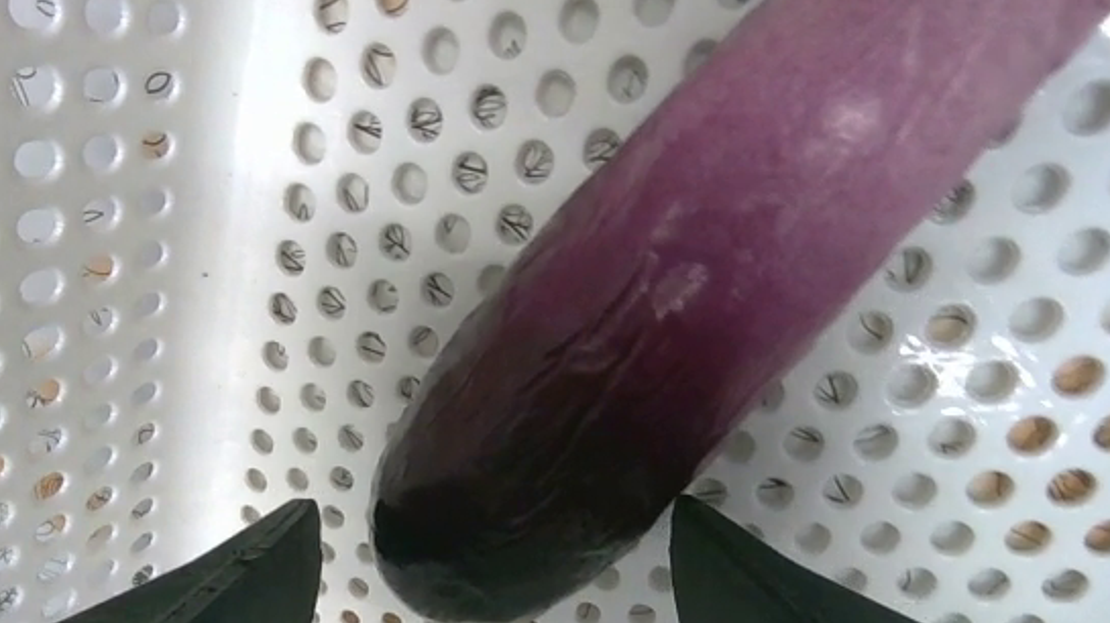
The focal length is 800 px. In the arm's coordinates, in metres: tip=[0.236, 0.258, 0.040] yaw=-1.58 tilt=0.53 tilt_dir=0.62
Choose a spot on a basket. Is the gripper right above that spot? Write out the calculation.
Basket: pixel (190, 178)
Where the gripper would land: (494, 519)
Gap right in the image ≈ -0.068 m
Gap up in the image ≈ 0.055 m
Image right, in the arm's axes = (cos(yaw), sin(yaw)) = (cos(-1.58), sin(-1.58)) = (-0.009, -1.000)
Image up, in the arm's axes = (-sin(yaw), cos(yaw)) = (1.000, -0.009)
Move = gap right × image right + gap up × image up = -0.068 × (-0.009, -1.000) + 0.055 × (1.000, -0.009) = (0.056, 0.068) m
New position = tip + move = (0.236, 0.258) + (0.056, 0.068) = (0.292, 0.326) m
Length of the move = √(0.056² + 0.068²) = 0.088 m
Lined up (within 0.02 m)? 0.088 ≥ 0.02, so no
